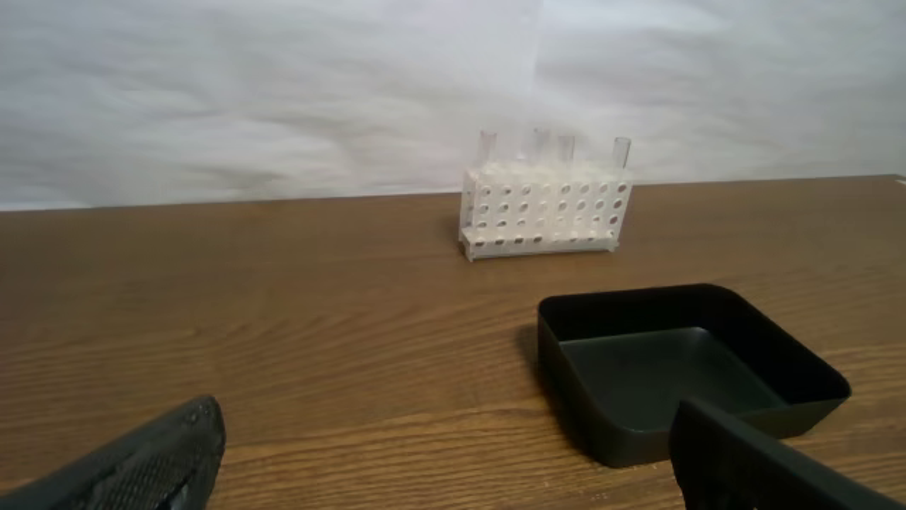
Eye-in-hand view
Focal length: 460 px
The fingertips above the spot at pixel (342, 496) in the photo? yes
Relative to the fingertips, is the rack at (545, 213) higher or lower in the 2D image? higher
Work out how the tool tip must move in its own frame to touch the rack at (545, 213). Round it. right 4 in / down 4 in / forward 15 in
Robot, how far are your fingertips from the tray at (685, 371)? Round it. roughly 13 in
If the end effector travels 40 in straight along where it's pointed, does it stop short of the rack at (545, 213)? no
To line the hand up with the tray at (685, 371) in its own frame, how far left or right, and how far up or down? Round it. right 7 in / down 7 in
